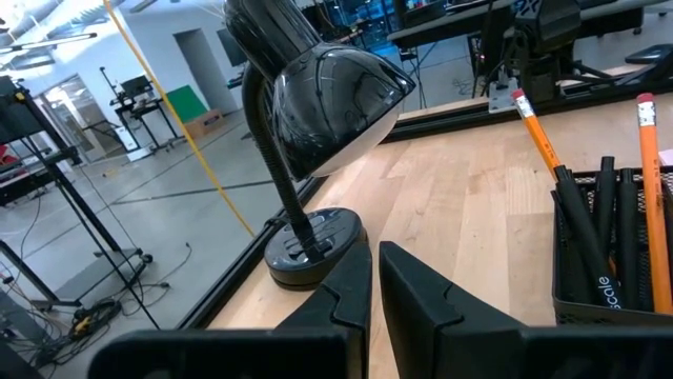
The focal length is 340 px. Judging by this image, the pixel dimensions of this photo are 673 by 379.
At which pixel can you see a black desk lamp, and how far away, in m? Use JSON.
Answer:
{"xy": [315, 111], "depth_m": 0.262}

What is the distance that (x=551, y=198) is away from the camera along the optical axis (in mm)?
371

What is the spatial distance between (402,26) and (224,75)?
5.185 meters

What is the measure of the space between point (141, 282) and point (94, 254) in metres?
0.802

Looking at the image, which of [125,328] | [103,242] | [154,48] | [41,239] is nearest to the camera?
[125,328]

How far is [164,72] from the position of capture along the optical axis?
5.400 m

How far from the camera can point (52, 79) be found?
4.839m

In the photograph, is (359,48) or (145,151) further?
(145,151)

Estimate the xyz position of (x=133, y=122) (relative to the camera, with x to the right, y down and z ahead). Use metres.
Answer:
(-3.321, -1.129, 5.444)

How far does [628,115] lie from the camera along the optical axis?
47.1cm

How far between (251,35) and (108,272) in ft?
8.923

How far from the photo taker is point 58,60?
4.799 meters

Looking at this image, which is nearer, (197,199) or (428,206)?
(428,206)

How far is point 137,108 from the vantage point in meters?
5.197

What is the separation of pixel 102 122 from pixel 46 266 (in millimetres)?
2954

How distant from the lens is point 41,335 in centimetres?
203.2

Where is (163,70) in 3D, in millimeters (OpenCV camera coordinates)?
(-2797, -1953, 5382)

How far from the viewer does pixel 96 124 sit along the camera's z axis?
5.026 meters
